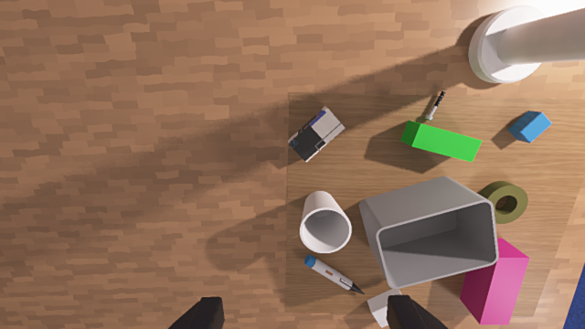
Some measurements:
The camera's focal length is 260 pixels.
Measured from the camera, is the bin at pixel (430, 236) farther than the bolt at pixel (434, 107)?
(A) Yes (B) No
(A)
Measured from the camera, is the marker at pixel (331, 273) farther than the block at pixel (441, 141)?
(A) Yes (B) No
(A)
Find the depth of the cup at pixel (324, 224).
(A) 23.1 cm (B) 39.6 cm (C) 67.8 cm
(B)
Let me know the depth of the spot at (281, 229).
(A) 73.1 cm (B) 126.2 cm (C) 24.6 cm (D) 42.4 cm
(D)
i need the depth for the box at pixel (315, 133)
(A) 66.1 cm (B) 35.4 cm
(B)
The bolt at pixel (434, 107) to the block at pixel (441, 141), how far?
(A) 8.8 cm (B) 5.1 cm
(B)
